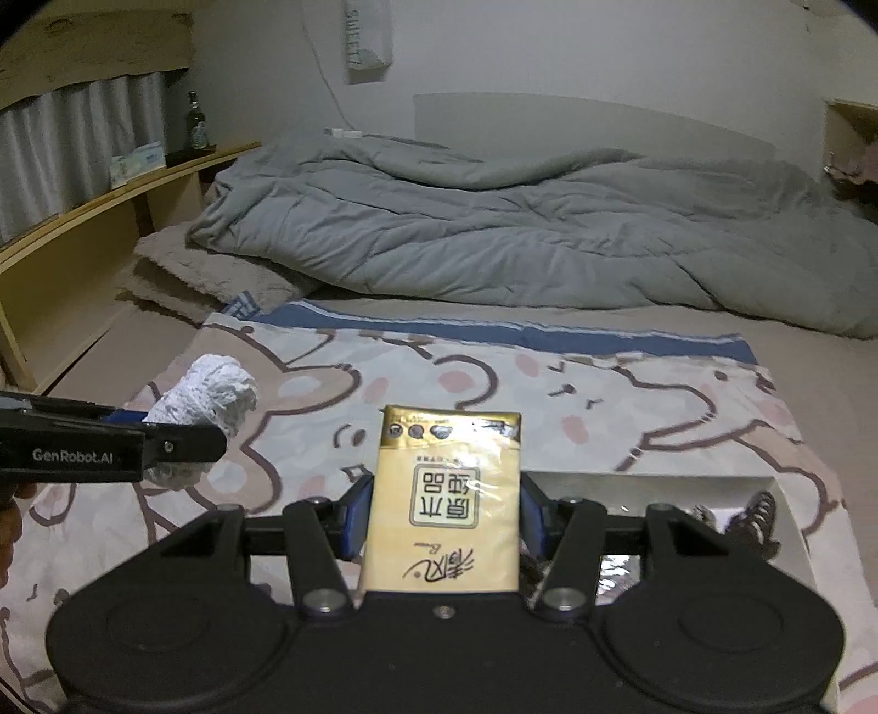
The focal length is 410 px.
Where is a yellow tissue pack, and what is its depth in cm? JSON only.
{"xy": [443, 519], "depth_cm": 11.4}
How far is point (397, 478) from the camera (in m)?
0.121
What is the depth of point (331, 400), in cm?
52.8
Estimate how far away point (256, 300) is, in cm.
72.8
